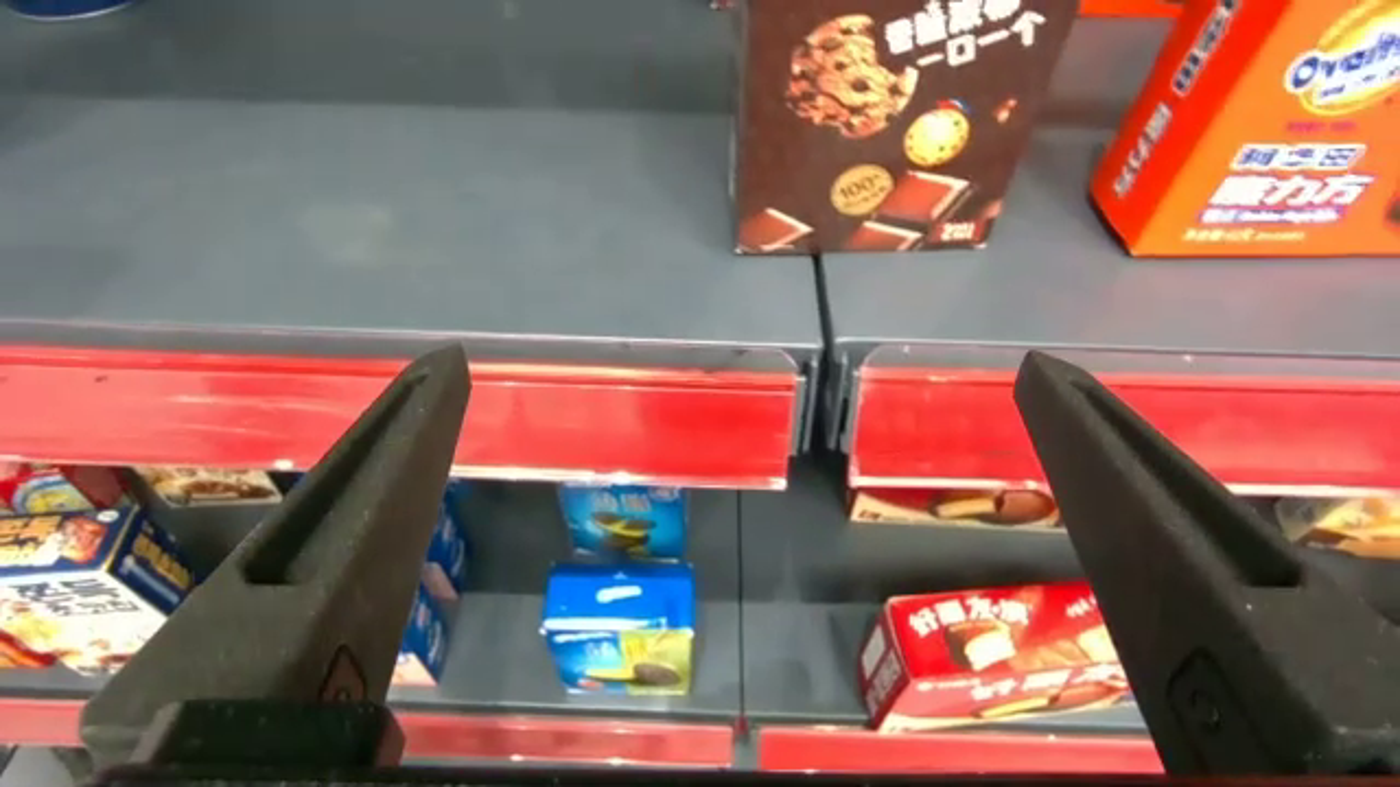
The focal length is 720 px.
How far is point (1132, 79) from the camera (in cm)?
33.5
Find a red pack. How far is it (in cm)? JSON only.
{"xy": [994, 654], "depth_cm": 47.1}
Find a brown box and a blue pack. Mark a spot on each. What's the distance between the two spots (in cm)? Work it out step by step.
Brown box: at (891, 90), depth ≈ 20.9 cm
Blue pack: at (620, 608), depth ≈ 47.3 cm
Offset across the image ≈ 25.7 cm
Depth offset = 47.3 - 20.9 = 26.4 cm
Straight-line distance = √(offset across the image² + depth offset²) = √(25.7² + 26.4²) = 36.8 cm
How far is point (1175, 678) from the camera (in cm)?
8.4
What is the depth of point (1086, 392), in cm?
11.0
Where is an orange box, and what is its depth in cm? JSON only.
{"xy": [1252, 160], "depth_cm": 22.3}
